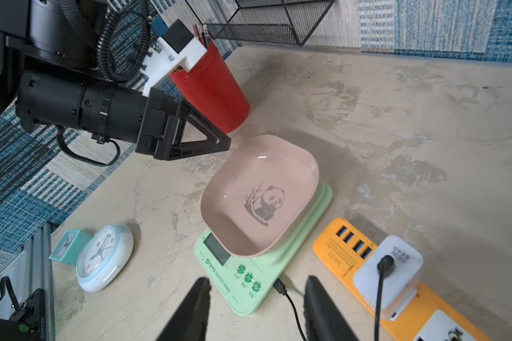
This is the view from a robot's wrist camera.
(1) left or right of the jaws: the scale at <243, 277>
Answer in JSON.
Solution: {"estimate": "left"}
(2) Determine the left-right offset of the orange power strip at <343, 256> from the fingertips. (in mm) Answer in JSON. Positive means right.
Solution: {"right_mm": 89}
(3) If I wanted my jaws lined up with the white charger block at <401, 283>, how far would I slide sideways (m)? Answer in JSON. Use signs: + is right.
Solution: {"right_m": 0.104}
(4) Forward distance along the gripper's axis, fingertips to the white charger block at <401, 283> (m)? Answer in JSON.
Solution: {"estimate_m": 0.058}
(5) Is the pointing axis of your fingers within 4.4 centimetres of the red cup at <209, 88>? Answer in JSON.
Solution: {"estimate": false}
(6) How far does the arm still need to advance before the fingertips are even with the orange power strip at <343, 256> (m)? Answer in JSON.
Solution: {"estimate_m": 0.121}
